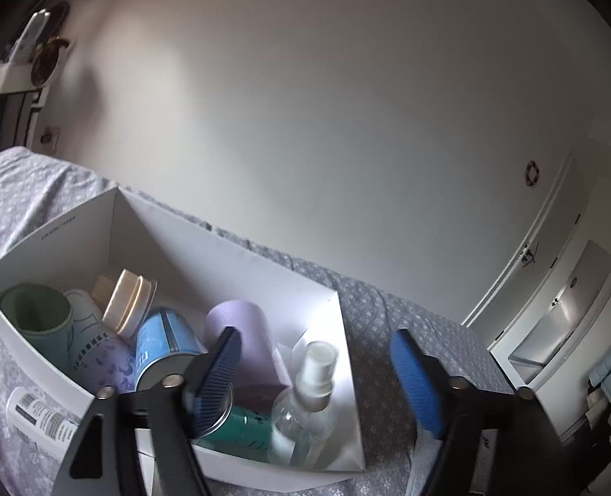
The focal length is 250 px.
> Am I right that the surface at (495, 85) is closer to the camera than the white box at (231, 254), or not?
no
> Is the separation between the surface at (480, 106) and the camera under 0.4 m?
no
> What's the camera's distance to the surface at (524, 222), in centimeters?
roughly 129.7 cm
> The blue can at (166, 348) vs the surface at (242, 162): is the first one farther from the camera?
no
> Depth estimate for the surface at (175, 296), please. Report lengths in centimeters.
roughly 28.5 cm
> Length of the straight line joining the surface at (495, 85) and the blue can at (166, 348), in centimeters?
roughly 166.5 cm
